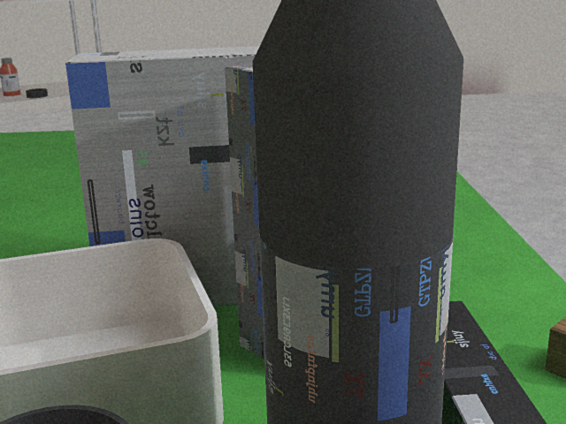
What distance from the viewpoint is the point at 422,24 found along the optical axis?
0.846 ft

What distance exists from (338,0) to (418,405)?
17.7cm

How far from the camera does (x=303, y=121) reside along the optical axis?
0.858 ft

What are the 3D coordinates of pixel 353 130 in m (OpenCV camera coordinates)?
(0.026, -0.031, 0.256)

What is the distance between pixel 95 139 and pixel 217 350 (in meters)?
0.203

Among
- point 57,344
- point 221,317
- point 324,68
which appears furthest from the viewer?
point 221,317

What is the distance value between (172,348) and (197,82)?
217 mm

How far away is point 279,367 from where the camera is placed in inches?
12.31

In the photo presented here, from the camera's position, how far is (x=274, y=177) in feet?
0.923

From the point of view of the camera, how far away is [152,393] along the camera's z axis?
391 millimetres

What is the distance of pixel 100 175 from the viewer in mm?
530

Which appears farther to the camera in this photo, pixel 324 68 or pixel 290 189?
pixel 290 189

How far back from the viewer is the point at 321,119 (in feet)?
0.846

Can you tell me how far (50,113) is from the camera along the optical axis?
4.543 metres

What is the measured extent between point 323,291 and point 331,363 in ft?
0.111

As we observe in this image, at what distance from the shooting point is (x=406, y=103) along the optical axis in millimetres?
255

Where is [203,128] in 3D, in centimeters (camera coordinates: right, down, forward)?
(-6.1, -6.4, 52.8)

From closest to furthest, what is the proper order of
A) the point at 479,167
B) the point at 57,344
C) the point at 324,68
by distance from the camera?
the point at 324,68 < the point at 57,344 < the point at 479,167

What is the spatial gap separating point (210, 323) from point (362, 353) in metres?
0.139

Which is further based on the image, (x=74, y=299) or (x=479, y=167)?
(x=479, y=167)

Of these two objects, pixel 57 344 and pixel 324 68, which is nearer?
pixel 324 68

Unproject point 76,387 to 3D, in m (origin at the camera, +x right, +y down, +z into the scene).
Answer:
(-0.113, 0.096, 0.375)
